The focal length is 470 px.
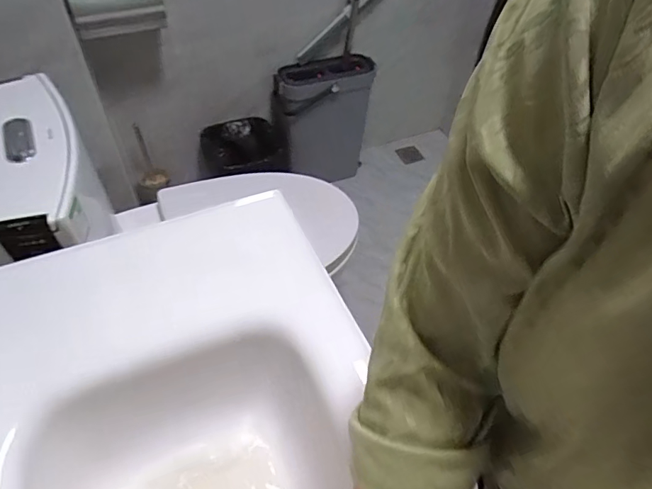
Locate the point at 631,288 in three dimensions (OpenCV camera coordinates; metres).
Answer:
(0.136, 0.019, 0.208)

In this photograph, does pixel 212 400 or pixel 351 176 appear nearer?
pixel 212 400

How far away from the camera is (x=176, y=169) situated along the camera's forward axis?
1813mm

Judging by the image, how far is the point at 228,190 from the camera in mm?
1210

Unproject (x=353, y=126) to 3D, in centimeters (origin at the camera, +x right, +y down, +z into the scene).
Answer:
(10.2, -44.3, 175.3)

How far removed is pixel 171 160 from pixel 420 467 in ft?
5.374

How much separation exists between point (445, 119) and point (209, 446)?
1.838m

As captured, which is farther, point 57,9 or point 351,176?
point 351,176

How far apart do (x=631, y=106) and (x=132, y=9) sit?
123.2cm

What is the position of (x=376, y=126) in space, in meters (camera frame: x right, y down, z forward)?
(0.202, -0.471, 1.864)

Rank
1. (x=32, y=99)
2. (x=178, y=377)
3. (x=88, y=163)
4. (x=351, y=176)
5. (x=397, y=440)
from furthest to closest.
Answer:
(x=351, y=176) > (x=88, y=163) > (x=32, y=99) > (x=178, y=377) > (x=397, y=440)

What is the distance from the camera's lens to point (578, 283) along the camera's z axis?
233 mm

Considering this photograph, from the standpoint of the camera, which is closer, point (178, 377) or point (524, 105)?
point (524, 105)

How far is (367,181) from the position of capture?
1968 millimetres

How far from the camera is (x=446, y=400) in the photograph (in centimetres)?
31.7

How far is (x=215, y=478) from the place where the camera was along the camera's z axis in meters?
0.526

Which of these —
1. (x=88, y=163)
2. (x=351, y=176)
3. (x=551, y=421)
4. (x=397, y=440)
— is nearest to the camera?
(x=551, y=421)

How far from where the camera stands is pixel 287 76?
148.8cm

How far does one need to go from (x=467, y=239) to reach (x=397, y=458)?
15.6 centimetres

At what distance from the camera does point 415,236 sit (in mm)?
338

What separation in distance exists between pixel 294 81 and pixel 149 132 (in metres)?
0.508

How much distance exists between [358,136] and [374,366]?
1599 millimetres

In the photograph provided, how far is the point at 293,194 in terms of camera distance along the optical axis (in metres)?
1.208
